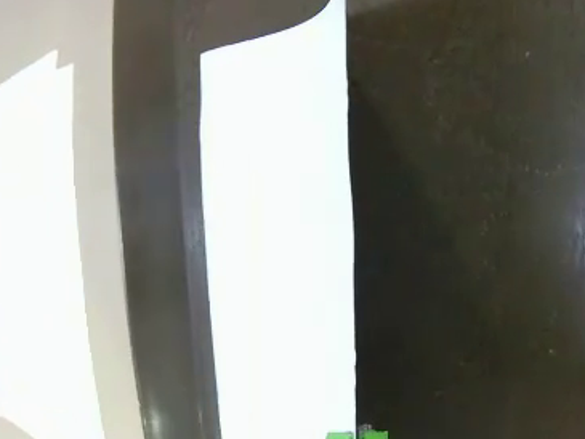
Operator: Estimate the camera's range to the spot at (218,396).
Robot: roughly 26.8 centimetres
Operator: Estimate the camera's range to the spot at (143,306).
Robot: roughly 26.9 centimetres
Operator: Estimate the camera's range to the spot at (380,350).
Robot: roughly 20.5 centimetres
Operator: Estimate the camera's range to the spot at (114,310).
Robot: roughly 32.9 centimetres
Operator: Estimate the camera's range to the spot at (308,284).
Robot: roughly 22.5 centimetres
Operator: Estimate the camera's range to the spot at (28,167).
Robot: roughly 38.8 centimetres
